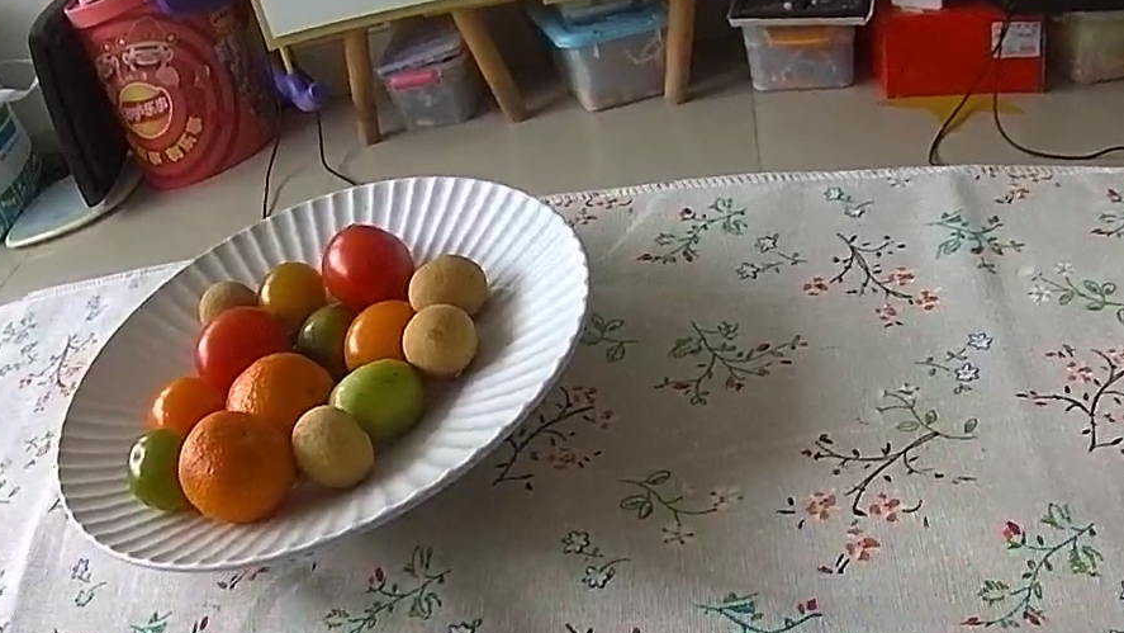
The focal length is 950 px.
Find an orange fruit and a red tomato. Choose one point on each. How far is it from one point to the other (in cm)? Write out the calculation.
Orange fruit: pixel (232, 457), depth ≈ 27.0 cm
Red tomato: pixel (366, 268), depth ≈ 34.2 cm
Gap in the image plane ≈ 7.5 cm
Depth gap = 34.2 − 27.0 = 7.2 cm
Distance = √(gap in the image plane² + depth gap²) = √(7.5² + 7.2²) = 10.4 cm
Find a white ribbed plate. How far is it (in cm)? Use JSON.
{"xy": [529, 250], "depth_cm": 34.0}
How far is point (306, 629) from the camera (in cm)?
28.1
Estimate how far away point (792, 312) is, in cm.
34.8
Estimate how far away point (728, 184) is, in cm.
40.5
